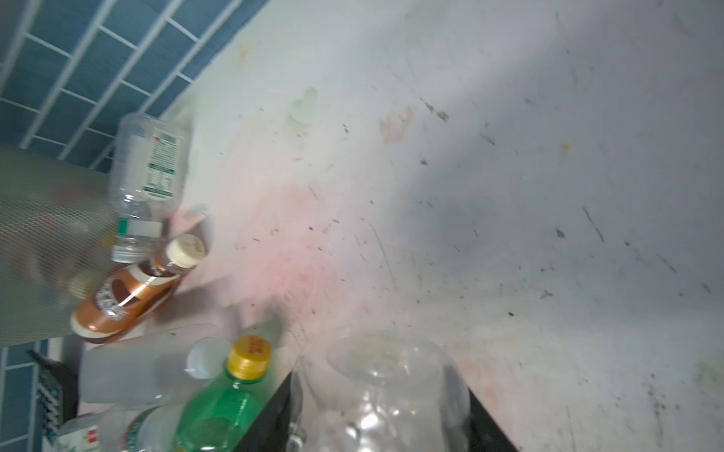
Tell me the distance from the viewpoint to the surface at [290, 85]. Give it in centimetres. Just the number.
25.8
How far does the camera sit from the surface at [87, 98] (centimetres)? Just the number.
37.1
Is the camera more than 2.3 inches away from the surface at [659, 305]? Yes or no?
Yes
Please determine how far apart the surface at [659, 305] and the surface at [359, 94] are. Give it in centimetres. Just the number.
22.4
